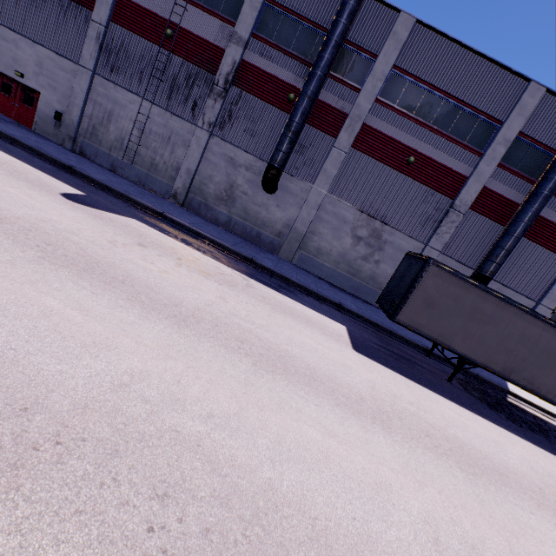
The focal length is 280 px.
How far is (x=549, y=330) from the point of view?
34.3ft

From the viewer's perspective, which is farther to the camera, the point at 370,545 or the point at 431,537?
the point at 431,537

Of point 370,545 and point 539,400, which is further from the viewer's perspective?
point 539,400

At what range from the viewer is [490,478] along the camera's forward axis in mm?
6227

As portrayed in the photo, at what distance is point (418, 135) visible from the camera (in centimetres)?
1627

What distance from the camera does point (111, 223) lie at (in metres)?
9.77

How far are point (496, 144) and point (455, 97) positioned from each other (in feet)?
11.6

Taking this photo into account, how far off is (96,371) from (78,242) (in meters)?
4.80

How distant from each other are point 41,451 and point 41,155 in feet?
53.4

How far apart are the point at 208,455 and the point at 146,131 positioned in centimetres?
1958

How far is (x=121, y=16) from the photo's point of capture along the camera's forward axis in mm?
16328

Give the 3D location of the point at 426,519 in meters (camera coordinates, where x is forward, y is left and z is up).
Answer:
(4.27, -2.27, -3.72)

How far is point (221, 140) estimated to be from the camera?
56.6ft

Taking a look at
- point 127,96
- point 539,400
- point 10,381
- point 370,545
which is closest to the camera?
point 10,381

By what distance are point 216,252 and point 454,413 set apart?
427 inches

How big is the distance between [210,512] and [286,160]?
51.3ft

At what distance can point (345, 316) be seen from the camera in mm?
13289

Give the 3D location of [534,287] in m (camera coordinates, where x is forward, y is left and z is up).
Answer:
(17.47, -16.13, -0.57)

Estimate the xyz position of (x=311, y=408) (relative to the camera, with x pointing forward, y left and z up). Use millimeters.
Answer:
(5461, -657, -2568)

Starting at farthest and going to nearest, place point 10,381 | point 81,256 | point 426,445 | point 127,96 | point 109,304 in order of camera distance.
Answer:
point 127,96
point 81,256
point 426,445
point 109,304
point 10,381

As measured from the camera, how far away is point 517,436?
9.45 m

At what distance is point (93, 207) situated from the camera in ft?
34.4
